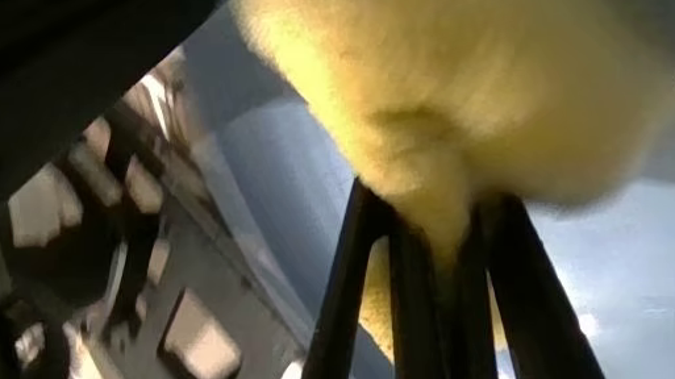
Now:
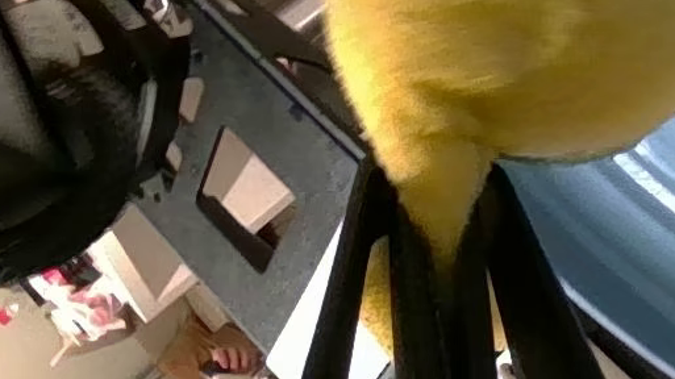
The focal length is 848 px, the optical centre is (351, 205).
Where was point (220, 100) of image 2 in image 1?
[181, 267]
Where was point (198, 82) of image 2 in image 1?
[163, 248]
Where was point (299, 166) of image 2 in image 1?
[247, 326]
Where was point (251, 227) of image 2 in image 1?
[203, 378]
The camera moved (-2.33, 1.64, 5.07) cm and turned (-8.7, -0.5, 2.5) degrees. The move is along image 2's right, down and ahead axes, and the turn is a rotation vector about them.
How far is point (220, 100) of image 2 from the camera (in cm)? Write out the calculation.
In image 1: (181, 267)
Lens distortion: small
Without the rotation = (181, 267) rotated by (8.7, 0.5, -2.5) degrees = (189, 145)
Parallax in y = 145 - 100 = 45 px
Pixels from centre = 145 - 205 = -60 px
Depth = (focal length * move down - pixels from centre * move ahead) / parallax = (848 * 1.64 - (-60) * 5.07) / 45 = (1390.72 - (-304.2)) / 45 = 1694.92 / 45 = 37.7 cm
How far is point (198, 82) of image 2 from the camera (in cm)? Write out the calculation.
In image 1: (163, 248)
Lens distortion: small
Without the rotation = (163, 248) rotated by (8.7, 0.5, -2.5) degrees = (169, 127)
Parallax in y = 127 - 82 = 45 px
Pixels from centre = 127 - 205 = -78 px
Depth = (focal length * move down - pixels from centre * move ahead) / parallax = (848 * 1.64 - (-78) * 5.07) / 45 = (1390.72 - (-395.46)) / 45 = 1786.18 / 45 = 39.7 cm
